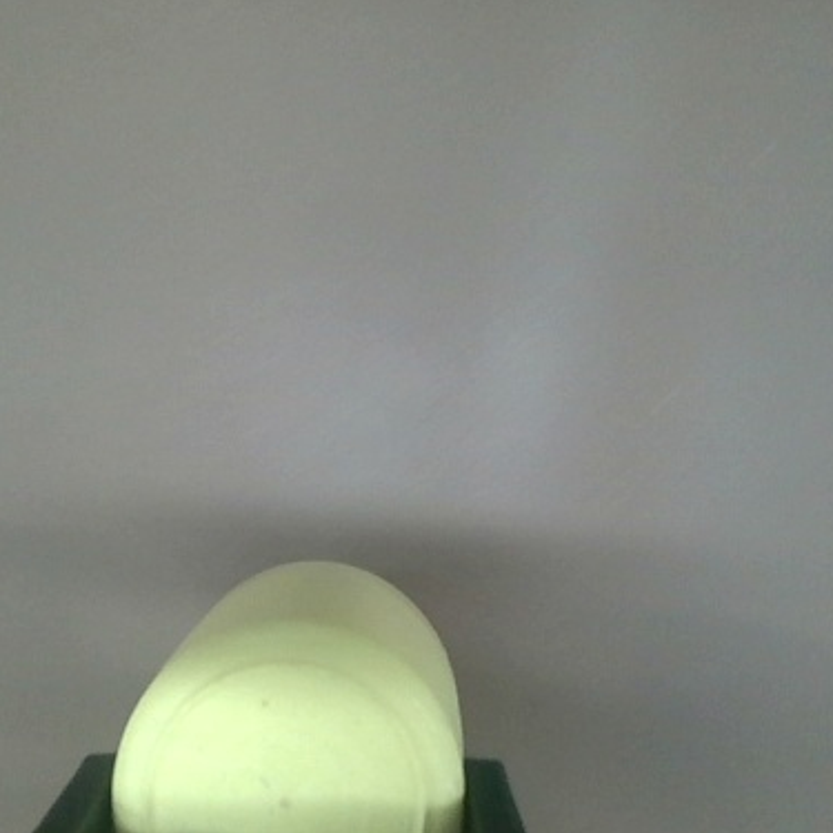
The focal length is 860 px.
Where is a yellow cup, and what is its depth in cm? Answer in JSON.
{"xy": [289, 767], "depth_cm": 13.1}
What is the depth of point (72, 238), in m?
0.32
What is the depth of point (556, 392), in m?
0.31
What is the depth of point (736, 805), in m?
0.30
